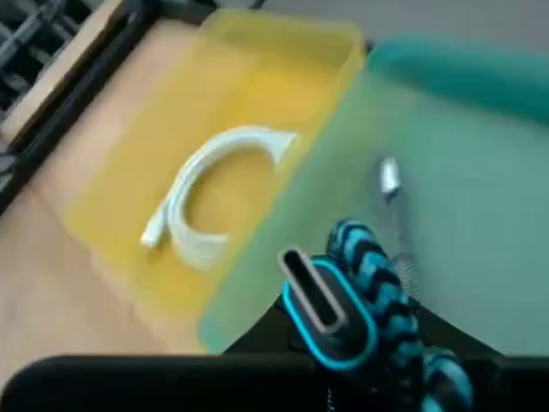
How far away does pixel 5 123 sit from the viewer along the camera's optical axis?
2.202 feet

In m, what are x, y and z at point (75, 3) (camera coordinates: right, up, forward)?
(-0.933, 0.953, 1.934)

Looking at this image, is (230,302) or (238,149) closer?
(230,302)

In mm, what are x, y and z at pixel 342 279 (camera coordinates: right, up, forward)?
(14, -15, 85)

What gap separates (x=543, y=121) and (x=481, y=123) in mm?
40

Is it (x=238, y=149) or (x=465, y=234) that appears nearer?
(x=465, y=234)

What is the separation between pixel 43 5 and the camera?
6.025 ft

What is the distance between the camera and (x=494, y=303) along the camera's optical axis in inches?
9.62

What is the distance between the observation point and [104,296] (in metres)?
0.41

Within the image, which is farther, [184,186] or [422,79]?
[184,186]

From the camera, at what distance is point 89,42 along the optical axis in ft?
2.13

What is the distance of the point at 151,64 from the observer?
0.55m

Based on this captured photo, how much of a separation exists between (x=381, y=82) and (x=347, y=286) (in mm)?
305

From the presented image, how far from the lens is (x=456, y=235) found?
0.27 metres

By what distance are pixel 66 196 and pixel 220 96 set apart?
23.1 cm

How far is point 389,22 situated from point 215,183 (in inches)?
55.90

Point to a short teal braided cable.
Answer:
(370, 291)

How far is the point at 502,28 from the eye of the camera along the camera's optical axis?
1295mm
